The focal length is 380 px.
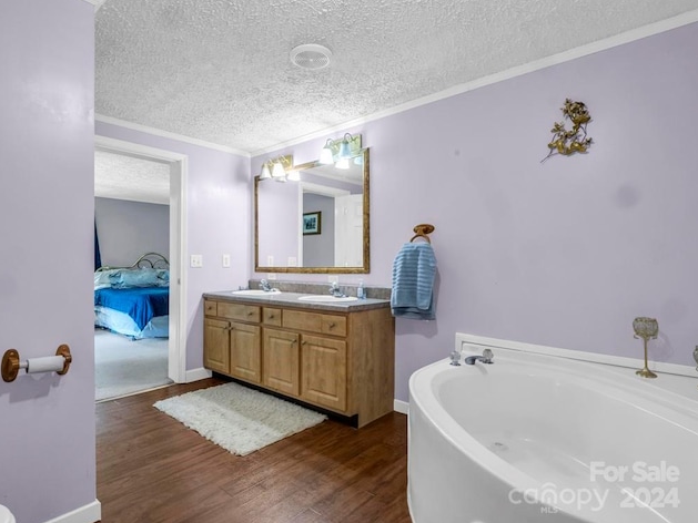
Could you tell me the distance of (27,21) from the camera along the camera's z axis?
1.39 metres

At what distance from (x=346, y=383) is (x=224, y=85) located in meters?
2.05

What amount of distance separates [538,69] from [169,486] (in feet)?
9.54

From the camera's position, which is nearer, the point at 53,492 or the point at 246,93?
the point at 53,492

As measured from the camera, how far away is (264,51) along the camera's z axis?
6.54ft

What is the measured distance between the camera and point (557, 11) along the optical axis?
5.53 feet

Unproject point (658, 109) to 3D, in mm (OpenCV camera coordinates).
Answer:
(1445, -712, 1754)

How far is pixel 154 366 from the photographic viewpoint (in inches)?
153

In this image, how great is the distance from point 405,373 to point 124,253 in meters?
6.36

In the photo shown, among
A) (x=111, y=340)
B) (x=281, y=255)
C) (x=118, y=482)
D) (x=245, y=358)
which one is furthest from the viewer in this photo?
(x=111, y=340)

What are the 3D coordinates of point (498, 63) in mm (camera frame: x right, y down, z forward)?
(851, -1126, 2136)

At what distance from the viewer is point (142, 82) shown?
2.37 m

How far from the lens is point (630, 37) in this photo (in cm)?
182

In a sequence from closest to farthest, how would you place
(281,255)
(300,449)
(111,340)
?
(300,449), (281,255), (111,340)

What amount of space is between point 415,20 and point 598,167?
1.17 metres

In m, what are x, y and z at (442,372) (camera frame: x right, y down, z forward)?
(0.45, 0.54, 1.82)

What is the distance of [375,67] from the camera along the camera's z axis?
2.16 m

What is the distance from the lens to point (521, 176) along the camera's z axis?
85.1 inches

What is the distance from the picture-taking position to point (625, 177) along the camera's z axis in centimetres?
183

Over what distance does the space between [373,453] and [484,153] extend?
189cm

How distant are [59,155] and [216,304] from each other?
204 centimetres

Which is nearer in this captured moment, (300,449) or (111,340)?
(300,449)
